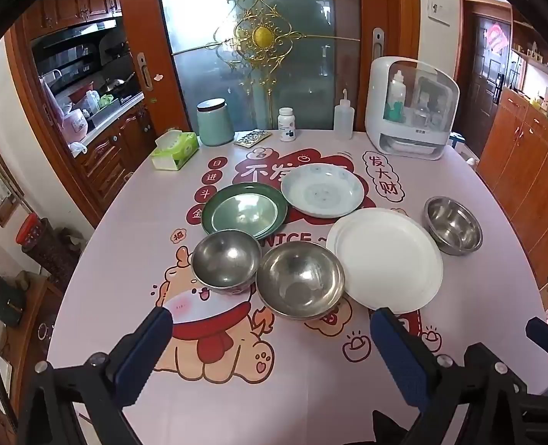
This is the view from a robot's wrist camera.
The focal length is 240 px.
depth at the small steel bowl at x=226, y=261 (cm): 37.1
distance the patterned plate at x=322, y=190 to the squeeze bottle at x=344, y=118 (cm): 29.1
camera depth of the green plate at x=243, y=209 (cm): 49.1
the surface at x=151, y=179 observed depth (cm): 62.5
